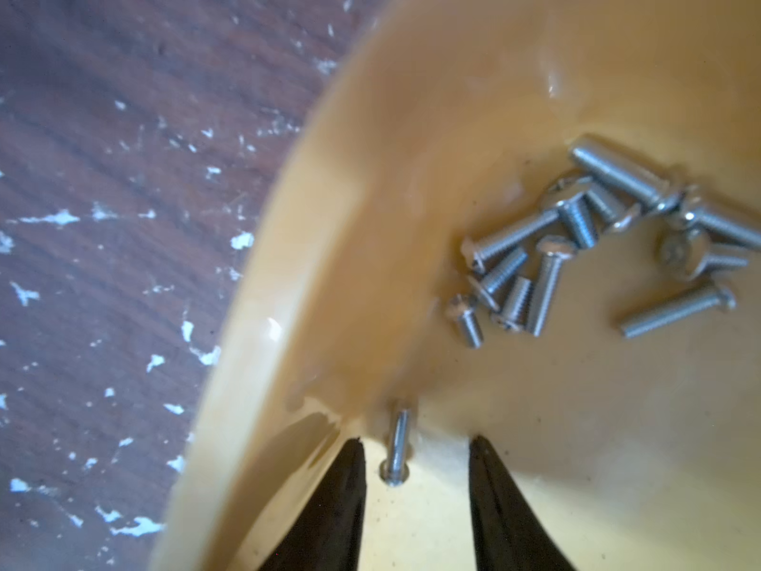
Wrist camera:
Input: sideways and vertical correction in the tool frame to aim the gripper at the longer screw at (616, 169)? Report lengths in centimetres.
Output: Right by 4.6 cm, up by 7.6 cm
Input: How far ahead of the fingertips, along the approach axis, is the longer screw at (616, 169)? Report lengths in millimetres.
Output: 13 mm
